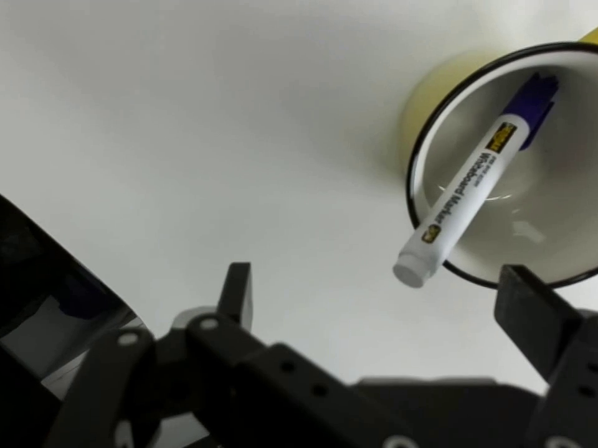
distance to pixel column 79, row 267 minus distance to pixel column 466, row 107:
0.369 m.
pixel column 424, row 276 or pixel column 242, row 88 farther away:
Pixel column 242, row 88.
camera depth of pixel column 184, row 19:
0.244 m.
3D distance between pixel column 424, row 276 and pixel column 184, row 19:
0.186 m.
pixel column 269, row 312 depth (from camera):
0.315 m.
depth of pixel column 178, row 247:
0.301 m.
